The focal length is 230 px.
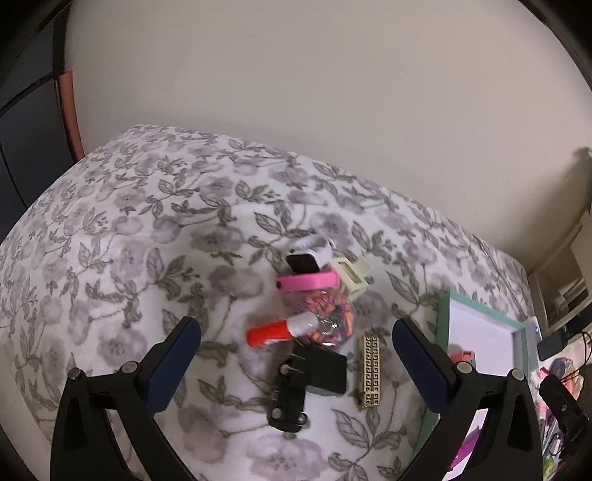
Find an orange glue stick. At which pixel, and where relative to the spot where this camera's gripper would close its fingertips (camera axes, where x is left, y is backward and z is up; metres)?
[281,329], offset (0.012, -0.061, -0.031)

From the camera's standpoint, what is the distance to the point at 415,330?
89mm

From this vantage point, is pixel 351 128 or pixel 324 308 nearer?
pixel 324 308

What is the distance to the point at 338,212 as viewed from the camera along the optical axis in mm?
355

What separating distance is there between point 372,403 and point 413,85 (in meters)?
0.492

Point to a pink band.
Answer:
(309, 281)

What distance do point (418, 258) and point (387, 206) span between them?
0.120m

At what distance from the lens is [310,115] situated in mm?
408

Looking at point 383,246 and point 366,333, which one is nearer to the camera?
point 366,333

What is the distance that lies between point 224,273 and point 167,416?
0.179 meters

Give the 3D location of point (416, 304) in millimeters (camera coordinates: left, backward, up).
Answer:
(-165, -274, -68)

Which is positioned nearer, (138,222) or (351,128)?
(138,222)

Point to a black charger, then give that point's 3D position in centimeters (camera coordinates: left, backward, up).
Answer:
(326,374), at (-2.6, -17.2, -10.1)

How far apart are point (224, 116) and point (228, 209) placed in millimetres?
316

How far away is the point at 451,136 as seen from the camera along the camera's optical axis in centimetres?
32.0

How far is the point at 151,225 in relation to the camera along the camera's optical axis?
289 mm

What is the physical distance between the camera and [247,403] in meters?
0.180

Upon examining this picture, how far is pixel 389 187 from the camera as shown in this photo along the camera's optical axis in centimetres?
44.1

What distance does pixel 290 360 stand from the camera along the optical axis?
0.619ft

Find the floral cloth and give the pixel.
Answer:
(111, 259)

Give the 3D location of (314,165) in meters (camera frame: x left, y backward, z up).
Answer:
(-0.040, -0.437, 0.182)
